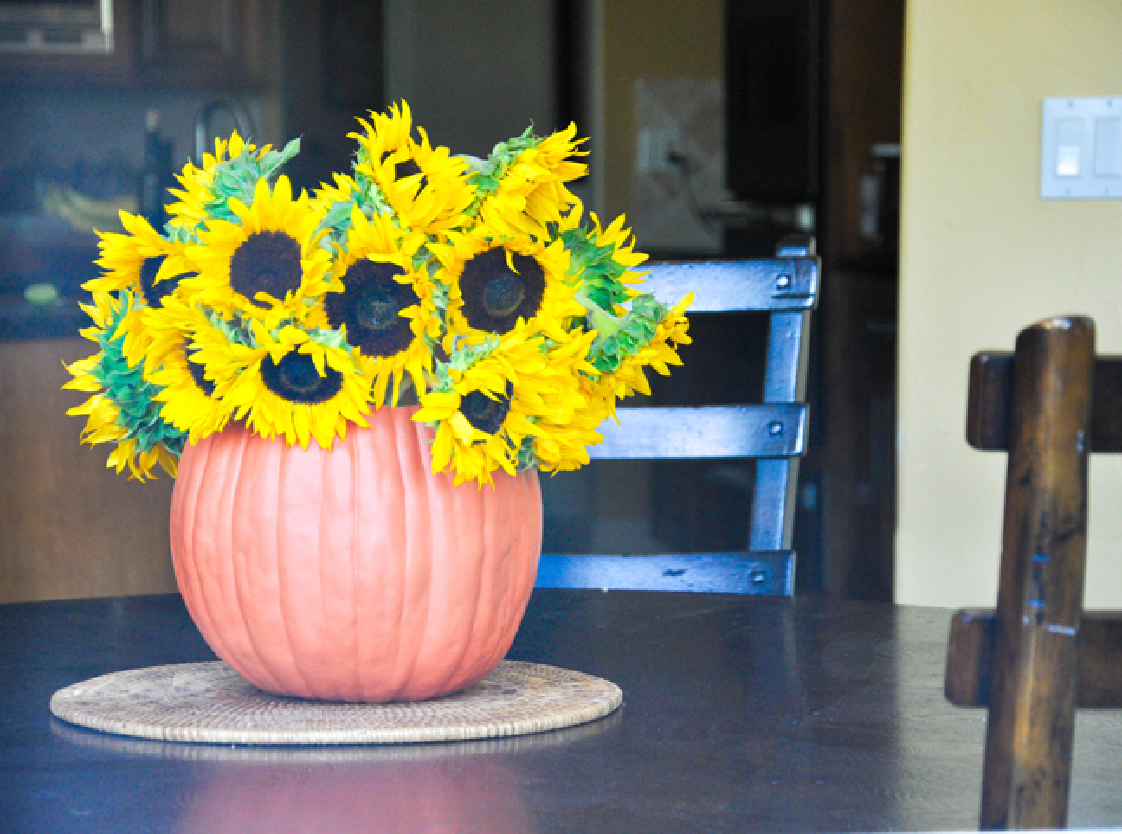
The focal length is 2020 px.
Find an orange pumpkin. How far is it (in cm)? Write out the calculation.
Location: (352, 563)
Opposite edges: (172, 535), (532, 587)
Size in pixels = √((532 - 172)² + (587 - 535)²) = 364 px
True size ≈ 23.7 cm
Depth = focal length · true size / size in pixels = 2020 · 23.7 / 364 = 131.5 cm
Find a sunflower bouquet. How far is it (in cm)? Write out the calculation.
Location: (373, 307)
Opposite edges: (92, 317), (684, 301)
Size in pixels = √((684 - 92)² + (317 - 301)²) = 592 px
True size ≈ 37.8 cm
Depth = focal length · true size / size in pixels = 2020 · 37.8 / 592 = 129.0 cm
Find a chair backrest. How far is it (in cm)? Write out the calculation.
Location: (724, 433)
Opposite edges: (672, 589), (783, 239)
Size in pixels = √((783 - 672)² + (589 - 239)²) = 367 px
True size ≈ 35.7 cm
Depth = focal length · true size / size in pixels = 2020 · 35.7 / 367 = 196.5 cm
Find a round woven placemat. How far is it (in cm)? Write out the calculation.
Location: (326, 724)
Opposite edges: (51, 708), (622, 698)
Size in pixels = √((622 - 51)² + (708 - 698)²) = 571 px
True size ≈ 38.0 cm
Depth = focal length · true size / size in pixels = 2020 · 38.0 / 571 = 134.4 cm
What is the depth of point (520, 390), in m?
1.285
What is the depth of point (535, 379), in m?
1.286
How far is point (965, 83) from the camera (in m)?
2.630
